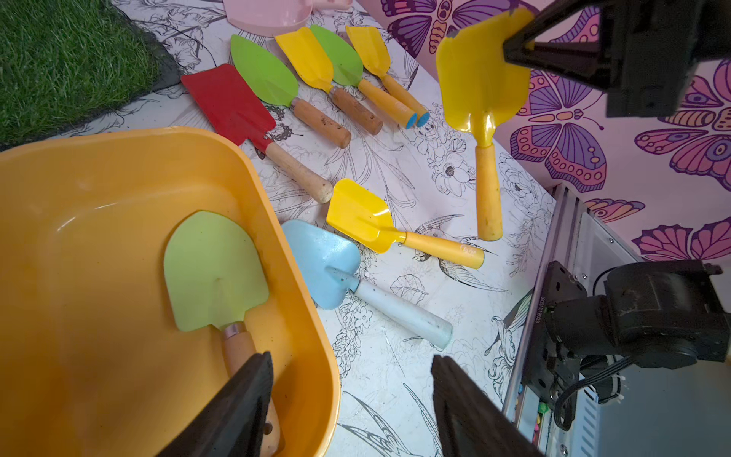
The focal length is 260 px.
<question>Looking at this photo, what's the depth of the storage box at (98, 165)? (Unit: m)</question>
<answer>0.186 m</answer>
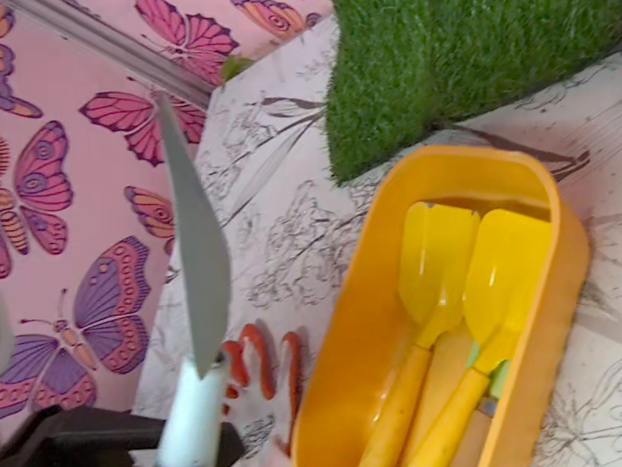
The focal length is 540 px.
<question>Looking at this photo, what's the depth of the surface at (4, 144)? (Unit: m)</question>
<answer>0.833 m</answer>
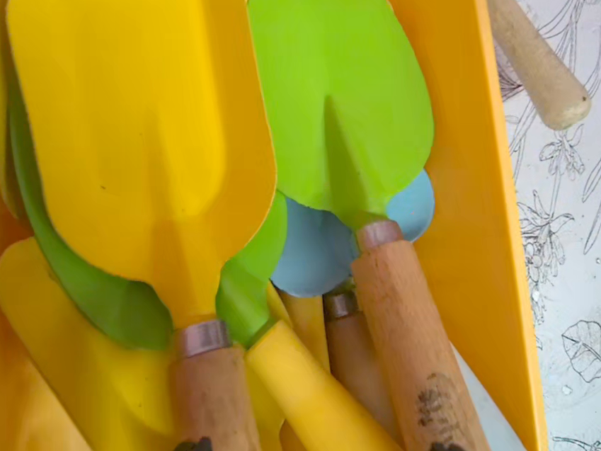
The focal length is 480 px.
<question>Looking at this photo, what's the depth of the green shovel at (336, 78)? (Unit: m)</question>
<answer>0.172 m</answer>
